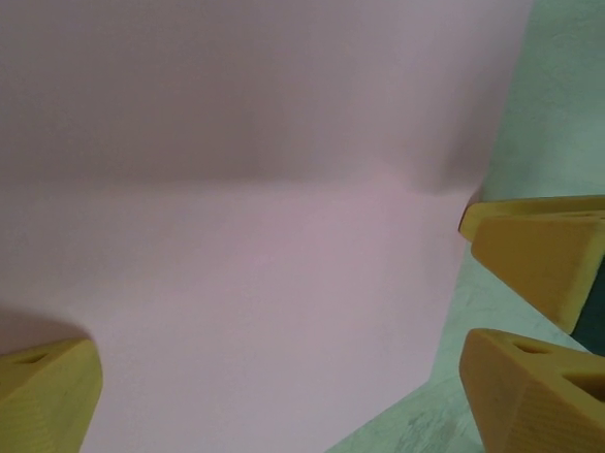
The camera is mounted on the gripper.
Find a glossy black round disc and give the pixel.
Glossy black round disc not found.
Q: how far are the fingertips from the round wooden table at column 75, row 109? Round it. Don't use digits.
Round wooden table not found.
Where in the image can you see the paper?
column 232, row 163
